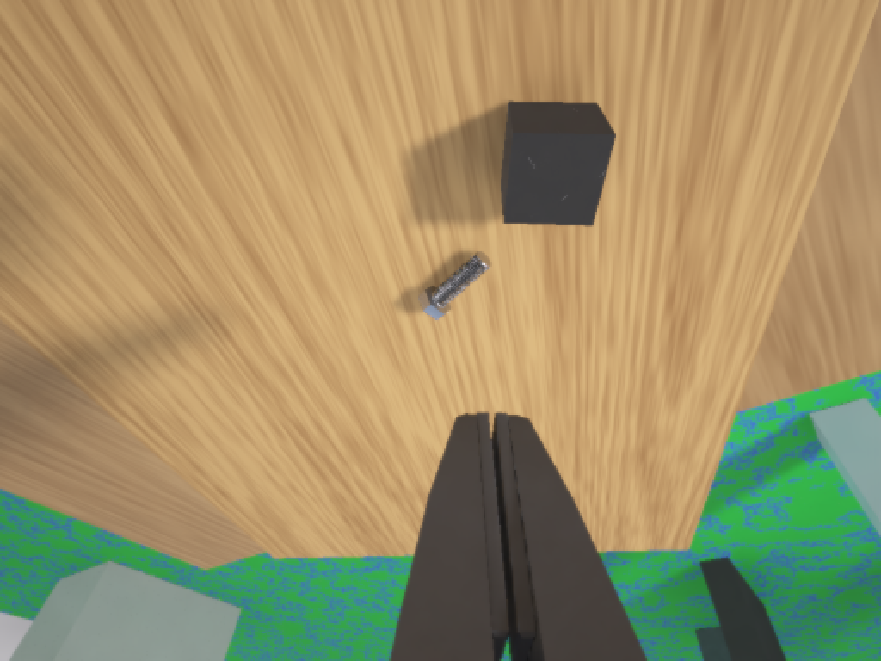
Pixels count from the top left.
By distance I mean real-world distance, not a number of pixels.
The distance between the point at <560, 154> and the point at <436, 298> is 7.7 cm.
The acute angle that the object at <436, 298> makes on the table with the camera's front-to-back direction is 36 deg.
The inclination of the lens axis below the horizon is 47 deg.
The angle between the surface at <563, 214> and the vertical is 90 deg.
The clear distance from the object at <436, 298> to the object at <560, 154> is 2.5 cm.
